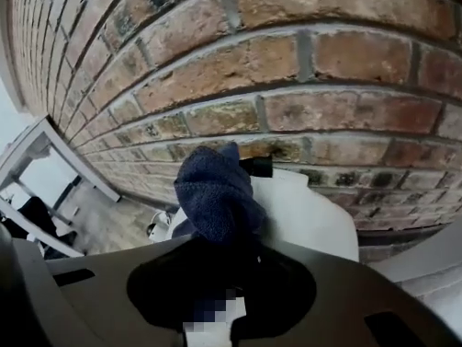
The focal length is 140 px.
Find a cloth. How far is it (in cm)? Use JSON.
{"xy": [215, 190], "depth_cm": 9.8}
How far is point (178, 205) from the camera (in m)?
0.553
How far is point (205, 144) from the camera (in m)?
0.230
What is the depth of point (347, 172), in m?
0.167
